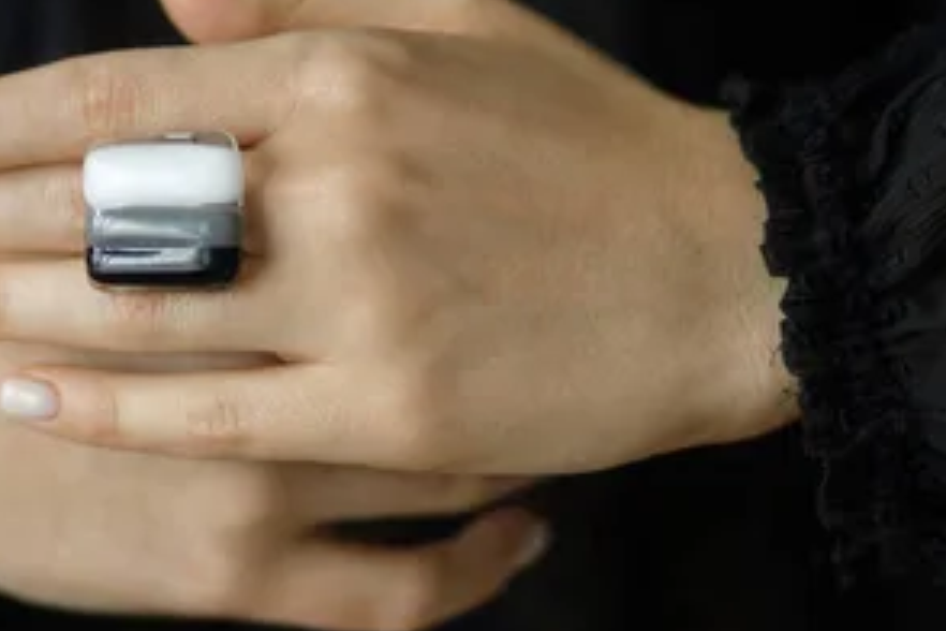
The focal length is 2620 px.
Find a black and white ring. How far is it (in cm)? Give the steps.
Pixel: (165, 214)
Opposite edges: (85, 246), (242, 181)
Size in the image = √((242 − 85)² + (246 − 181)²) = 170 px
Real size ≈ 3.1 cm
Depth = focal length × real size / size in the image = 2620 × 3.1 / 170 = 47.8 cm
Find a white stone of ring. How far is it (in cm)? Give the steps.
Pixel: (165, 175)
Opposite edges: (85, 178), (242, 169)
Size in the image = √((242 − 85)² + (178 − 169)²) = 157 px
Real size ≈ 2.8 cm
Depth = focal length × real size / size in the image = 2620 × 2.8 / 157 = 46.7 cm
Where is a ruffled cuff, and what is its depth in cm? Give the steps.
Pixel: (870, 268)
Opposite edges: (857, 571), (876, 56)
Size in the image = √((876 − 857)² + (571 − 56)²) = 515 px
Real size ≈ 9.8 cm
Depth = focal length × real size / size in the image = 2620 × 9.8 / 515 = 49.9 cm
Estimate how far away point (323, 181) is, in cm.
48.1
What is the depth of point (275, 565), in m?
0.510
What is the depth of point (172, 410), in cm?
48.5
